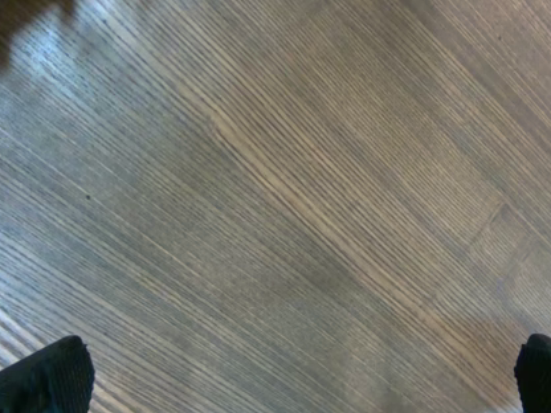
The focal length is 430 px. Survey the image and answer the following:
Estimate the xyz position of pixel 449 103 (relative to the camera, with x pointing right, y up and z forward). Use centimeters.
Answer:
(10.6, 6.2, 25.3)

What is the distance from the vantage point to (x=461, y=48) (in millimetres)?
255

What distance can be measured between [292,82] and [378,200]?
8.1 centimetres

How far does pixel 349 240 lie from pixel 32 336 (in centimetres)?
16.0

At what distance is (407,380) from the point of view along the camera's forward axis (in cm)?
24.7

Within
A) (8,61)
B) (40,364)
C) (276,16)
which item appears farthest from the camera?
(276,16)

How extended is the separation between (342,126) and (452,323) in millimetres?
137

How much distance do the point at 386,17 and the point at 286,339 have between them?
0.190 m

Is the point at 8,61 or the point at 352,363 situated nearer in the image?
the point at 8,61

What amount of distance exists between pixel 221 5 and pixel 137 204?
10.9 centimetres

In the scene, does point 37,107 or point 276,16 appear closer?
point 37,107

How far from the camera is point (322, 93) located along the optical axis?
0.234 meters

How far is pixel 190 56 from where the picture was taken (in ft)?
0.716

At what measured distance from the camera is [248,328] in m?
0.225

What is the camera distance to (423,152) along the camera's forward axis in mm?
249

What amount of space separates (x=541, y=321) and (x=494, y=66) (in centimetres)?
16.9

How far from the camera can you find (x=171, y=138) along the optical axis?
21.6 centimetres

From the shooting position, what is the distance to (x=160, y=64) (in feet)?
0.705

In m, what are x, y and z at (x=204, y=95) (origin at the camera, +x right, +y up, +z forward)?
(-0.035, 0.056, 0.220)

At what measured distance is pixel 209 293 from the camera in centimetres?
22.1

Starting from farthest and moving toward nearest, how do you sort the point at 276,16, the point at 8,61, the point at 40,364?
the point at 276,16 → the point at 8,61 → the point at 40,364

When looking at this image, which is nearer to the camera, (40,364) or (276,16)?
(40,364)

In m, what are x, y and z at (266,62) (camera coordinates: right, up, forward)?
(-0.004, 0.076, 0.227)
